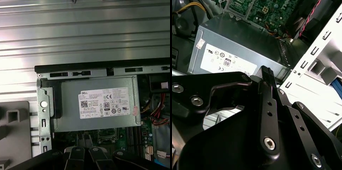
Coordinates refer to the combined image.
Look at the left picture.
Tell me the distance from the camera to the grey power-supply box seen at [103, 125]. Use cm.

About 22 cm

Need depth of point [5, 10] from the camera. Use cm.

About 37 cm

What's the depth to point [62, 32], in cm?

About 38 cm

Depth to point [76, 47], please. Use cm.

About 38 cm

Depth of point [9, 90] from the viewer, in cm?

About 36 cm

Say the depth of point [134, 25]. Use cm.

About 39 cm

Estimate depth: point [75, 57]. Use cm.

About 37 cm

